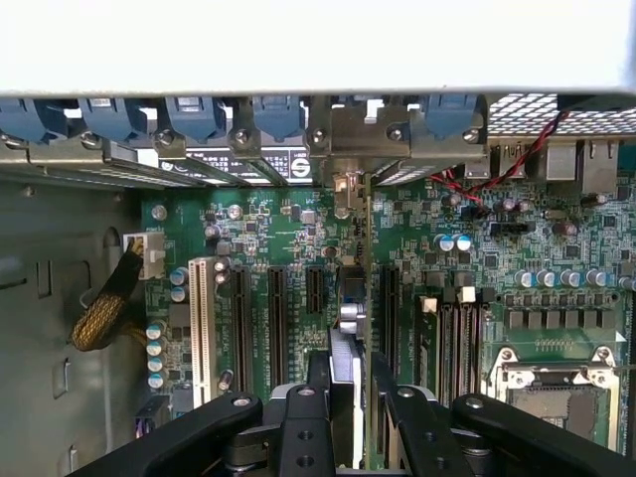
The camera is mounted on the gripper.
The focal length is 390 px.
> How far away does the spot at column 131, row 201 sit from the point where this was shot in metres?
0.214
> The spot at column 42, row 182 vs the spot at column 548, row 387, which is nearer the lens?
spot at column 42, row 182
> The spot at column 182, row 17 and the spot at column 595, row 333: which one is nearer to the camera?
spot at column 182, row 17
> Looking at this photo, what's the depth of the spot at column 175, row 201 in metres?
0.214
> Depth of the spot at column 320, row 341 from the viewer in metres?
0.220
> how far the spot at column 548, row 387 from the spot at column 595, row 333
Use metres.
0.041
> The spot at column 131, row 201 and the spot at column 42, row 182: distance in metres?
0.074
